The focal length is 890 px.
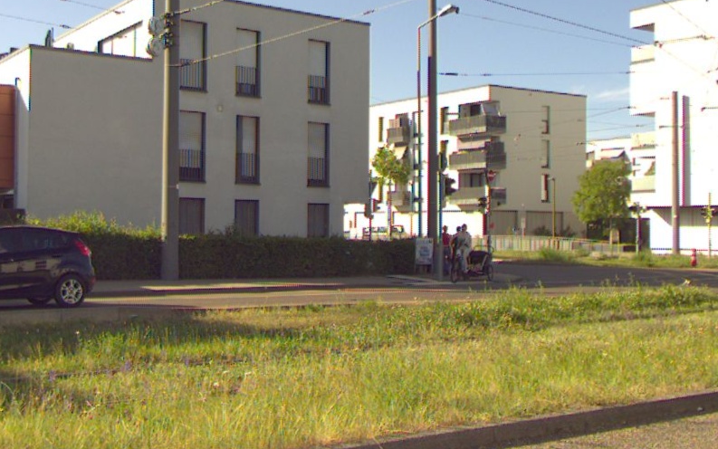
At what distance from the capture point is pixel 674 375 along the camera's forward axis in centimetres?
812

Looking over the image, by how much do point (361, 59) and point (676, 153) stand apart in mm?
35889

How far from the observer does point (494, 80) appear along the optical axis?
260 ft

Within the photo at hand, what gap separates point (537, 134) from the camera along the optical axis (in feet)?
271

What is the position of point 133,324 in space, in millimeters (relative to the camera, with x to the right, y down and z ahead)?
(-3144, 1353, 12133)

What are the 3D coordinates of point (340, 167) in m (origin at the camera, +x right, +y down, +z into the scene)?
(-0.77, -2.03, 33.87)

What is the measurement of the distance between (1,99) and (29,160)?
231 centimetres

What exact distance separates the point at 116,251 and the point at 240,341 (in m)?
13.8

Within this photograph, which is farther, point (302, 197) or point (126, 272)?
point (302, 197)

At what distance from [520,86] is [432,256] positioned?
55.0 meters

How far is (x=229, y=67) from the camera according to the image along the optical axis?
99.5 feet

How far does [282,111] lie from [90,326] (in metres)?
20.9

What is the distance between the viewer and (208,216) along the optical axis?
29.8 m

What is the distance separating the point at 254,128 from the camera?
3116cm

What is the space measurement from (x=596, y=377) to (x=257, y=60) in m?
24.9

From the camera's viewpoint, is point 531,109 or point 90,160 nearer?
point 90,160

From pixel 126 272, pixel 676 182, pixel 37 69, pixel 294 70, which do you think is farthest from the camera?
pixel 676 182

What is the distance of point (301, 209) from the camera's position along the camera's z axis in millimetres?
32599

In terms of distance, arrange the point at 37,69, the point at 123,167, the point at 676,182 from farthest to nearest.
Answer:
the point at 676,182 > the point at 123,167 > the point at 37,69

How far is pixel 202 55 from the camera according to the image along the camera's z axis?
29.6 m

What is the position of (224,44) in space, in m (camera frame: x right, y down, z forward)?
(-4.62, -5.94, 30.23)

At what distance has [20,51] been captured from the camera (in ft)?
83.7

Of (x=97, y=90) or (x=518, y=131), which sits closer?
(x=97, y=90)
